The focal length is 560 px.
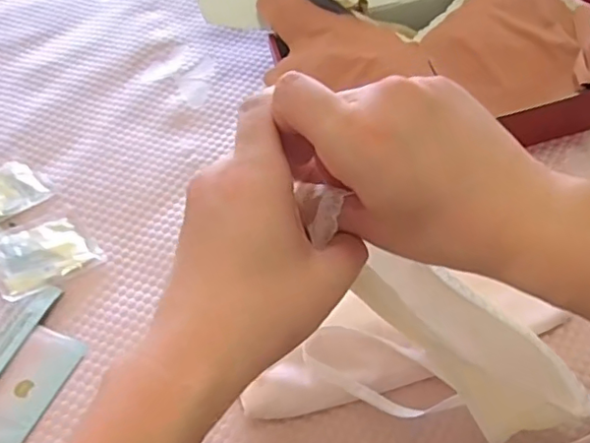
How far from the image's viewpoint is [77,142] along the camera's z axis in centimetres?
76.3

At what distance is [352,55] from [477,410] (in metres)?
0.392

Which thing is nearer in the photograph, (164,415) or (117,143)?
(164,415)

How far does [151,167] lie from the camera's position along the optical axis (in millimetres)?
718

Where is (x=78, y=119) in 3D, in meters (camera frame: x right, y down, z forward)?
(-0.266, -0.125, 0.791)

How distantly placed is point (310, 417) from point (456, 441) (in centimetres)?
12.9

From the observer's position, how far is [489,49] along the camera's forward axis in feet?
2.002

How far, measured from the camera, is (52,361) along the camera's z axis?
0.566 metres

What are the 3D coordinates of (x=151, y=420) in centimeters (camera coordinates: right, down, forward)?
(-5.4, 7.8, 22.6)

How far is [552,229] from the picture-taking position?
231 mm

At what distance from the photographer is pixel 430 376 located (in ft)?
1.591

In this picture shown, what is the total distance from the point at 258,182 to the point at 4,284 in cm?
44.9

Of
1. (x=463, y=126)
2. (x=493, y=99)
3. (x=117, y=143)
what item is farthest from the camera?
(x=117, y=143)

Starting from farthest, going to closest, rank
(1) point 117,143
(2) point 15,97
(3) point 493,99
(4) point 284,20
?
(2) point 15,97 → (1) point 117,143 → (4) point 284,20 → (3) point 493,99

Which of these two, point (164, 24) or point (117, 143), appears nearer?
point (117, 143)

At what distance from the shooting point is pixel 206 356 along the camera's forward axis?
237 mm

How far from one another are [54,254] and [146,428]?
464 mm

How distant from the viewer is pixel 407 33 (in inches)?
26.21

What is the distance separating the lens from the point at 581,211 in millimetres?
230

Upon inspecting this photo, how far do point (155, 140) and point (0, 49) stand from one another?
0.325 meters

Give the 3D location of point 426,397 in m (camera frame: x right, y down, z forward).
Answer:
(0.117, 0.156, 0.478)

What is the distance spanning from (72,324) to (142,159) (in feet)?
0.733
